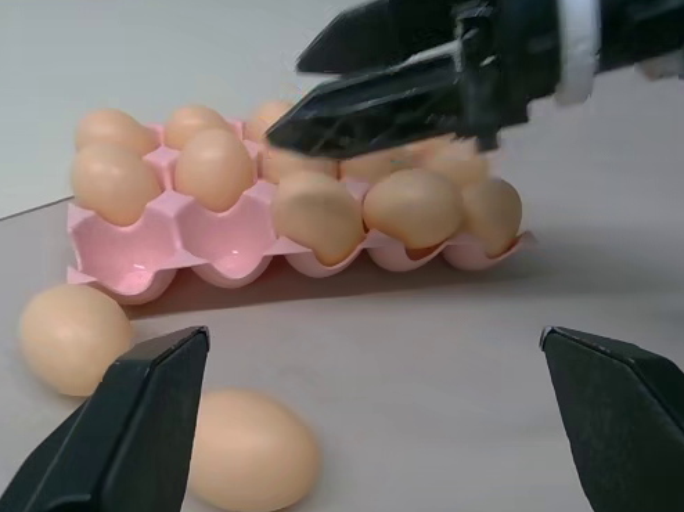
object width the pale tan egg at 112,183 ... 3.9 cm.
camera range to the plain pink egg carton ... 25.6 cm.
